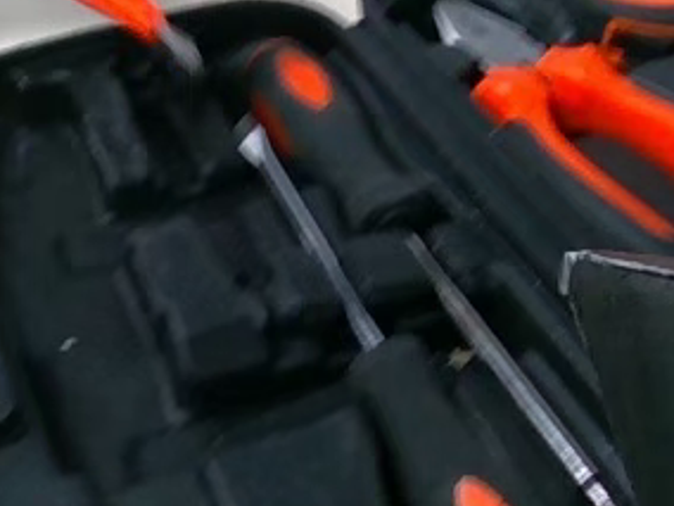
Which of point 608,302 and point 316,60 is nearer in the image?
point 608,302

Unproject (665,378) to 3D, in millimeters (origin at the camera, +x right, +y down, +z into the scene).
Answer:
(29, 11, 87)

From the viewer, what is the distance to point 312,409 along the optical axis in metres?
0.207

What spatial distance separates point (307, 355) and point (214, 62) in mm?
120

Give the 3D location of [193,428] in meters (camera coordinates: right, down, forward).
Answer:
(-0.033, 0.041, 0.212)

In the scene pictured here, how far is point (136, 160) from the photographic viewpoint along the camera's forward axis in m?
0.261

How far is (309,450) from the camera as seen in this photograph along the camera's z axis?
19.0 cm

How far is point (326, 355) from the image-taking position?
222mm

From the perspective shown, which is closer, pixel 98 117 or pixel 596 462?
pixel 596 462

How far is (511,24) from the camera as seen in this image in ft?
1.026

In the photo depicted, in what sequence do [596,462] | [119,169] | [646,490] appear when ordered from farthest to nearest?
[119,169] > [596,462] > [646,490]

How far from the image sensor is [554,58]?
0.288 m

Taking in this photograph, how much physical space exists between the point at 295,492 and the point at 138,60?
0.160 meters

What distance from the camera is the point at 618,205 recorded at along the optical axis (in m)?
0.239

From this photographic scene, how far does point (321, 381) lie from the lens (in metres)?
0.222

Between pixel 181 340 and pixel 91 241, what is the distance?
0.207ft

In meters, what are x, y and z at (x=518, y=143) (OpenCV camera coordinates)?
(0.048, -0.029, 0.256)

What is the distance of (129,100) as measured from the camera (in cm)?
27.8

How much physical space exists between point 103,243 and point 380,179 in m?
0.079

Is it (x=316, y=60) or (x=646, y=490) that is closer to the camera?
(x=646, y=490)

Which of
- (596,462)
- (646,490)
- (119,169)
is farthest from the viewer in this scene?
(119,169)

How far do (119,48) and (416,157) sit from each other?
100mm

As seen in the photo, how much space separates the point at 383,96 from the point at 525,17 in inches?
2.75
